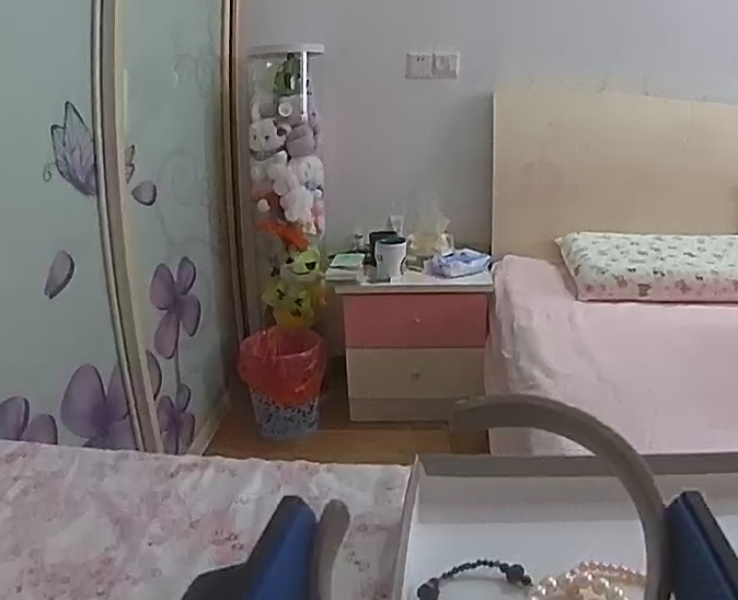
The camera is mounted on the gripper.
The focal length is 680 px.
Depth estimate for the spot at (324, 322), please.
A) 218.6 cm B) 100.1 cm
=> A)
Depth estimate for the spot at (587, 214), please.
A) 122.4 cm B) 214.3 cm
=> B)
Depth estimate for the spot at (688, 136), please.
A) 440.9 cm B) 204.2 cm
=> B)
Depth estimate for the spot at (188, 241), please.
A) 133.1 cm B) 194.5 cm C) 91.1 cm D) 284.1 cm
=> B)
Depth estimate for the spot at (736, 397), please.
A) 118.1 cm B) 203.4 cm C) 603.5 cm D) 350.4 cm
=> A)
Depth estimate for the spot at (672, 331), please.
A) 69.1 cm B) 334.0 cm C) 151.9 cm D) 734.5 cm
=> C)
